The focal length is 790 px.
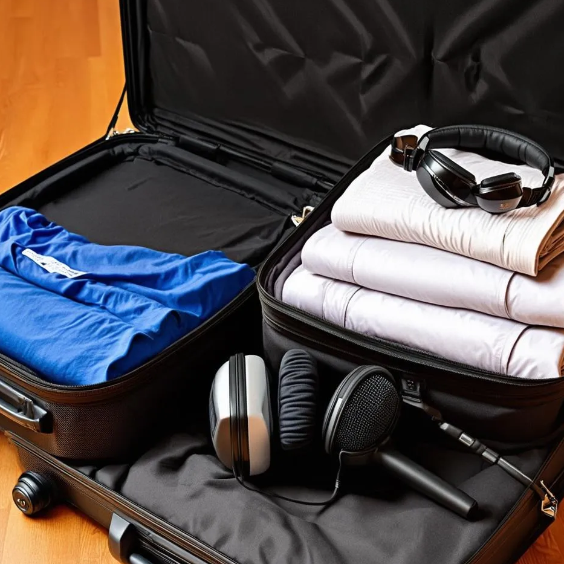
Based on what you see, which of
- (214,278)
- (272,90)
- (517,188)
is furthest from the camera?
(272,90)

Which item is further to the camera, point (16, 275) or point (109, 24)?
point (109, 24)

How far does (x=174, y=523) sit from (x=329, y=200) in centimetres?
51

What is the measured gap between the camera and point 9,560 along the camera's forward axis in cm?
105

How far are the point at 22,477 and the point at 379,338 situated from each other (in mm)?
536

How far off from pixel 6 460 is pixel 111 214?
473 millimetres

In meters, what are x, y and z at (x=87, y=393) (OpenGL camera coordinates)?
(-0.24, -0.14, -0.99)

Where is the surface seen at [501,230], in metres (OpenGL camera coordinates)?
(0.26, 0.06, -0.93)

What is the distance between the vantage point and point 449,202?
3.22 feet

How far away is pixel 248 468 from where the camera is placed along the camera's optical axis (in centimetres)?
99

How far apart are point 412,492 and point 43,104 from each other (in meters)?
1.55

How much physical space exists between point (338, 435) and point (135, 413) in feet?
0.91

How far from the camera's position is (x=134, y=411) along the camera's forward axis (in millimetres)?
1030

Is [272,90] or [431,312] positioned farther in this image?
[272,90]

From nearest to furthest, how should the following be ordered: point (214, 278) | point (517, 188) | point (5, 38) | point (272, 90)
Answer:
point (517, 188), point (214, 278), point (272, 90), point (5, 38)

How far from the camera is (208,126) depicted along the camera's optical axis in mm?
1583

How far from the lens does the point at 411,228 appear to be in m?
1.01

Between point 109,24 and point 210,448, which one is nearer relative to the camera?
point 210,448

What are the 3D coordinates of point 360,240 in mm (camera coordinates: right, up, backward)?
(107, 56, -1068)

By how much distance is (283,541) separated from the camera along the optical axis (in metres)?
0.91

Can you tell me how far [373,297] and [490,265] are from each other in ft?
0.52

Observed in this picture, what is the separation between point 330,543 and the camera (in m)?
0.91

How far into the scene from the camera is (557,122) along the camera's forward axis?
1104 mm
